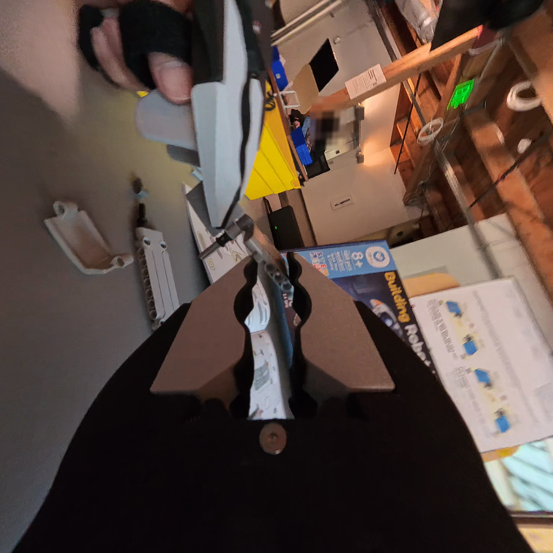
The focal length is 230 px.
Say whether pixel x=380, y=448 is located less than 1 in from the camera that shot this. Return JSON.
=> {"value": false}
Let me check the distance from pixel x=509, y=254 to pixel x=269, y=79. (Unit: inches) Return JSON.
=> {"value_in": 174.3}
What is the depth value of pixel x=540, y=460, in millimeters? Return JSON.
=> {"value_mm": 2994}
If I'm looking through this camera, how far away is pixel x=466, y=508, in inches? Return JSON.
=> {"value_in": 1.6}
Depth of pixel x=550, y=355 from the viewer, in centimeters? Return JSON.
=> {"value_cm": 47.8}
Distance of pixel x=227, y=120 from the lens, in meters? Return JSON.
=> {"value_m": 0.110}
